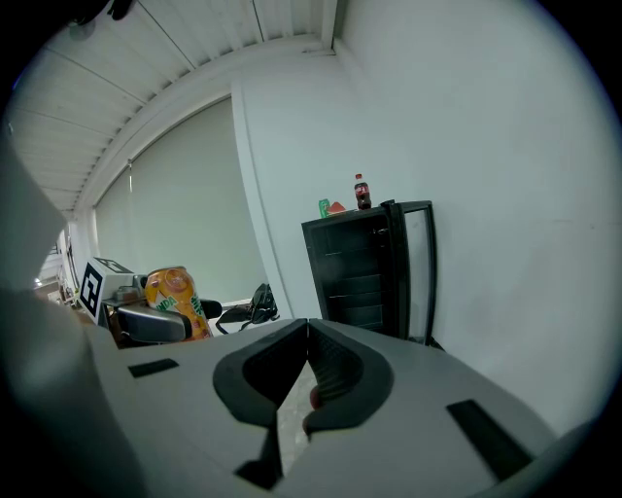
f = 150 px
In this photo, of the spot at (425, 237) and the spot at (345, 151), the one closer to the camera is the spot at (425, 237).
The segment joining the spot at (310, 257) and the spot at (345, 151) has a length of 75.8 cm.
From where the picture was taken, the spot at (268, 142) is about 93.2 cm away.
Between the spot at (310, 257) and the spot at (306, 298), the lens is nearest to the spot at (310, 257).
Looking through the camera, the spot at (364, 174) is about 87.5 cm away.
